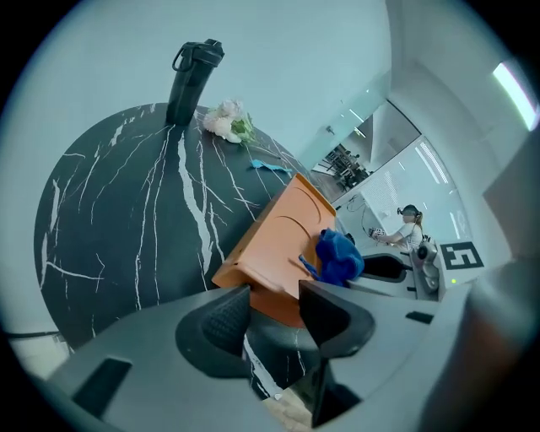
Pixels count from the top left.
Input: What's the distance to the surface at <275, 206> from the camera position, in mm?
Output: around 168 millimeters
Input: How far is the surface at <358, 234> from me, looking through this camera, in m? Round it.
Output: around 1.89 meters
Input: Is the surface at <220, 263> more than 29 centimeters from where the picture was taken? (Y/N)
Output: N
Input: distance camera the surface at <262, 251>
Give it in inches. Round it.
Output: around 4 inches
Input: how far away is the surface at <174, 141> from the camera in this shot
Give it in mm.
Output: around 206 millimeters
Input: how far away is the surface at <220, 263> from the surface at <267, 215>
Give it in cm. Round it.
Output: around 9 centimeters
